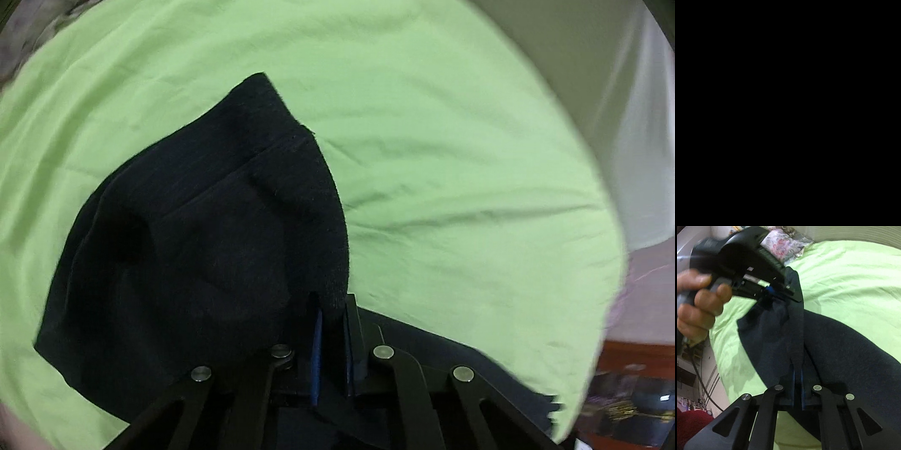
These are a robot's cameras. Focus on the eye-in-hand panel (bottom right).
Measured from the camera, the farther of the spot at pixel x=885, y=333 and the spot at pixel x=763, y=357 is the spot at pixel x=763, y=357.
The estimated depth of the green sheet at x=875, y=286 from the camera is five inches.
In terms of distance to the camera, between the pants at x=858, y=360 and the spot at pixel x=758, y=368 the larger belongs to the spot at pixel x=758, y=368.
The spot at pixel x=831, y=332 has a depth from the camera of five inches.
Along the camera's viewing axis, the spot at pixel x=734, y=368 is eight inches out.
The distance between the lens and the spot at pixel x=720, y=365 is ten inches.
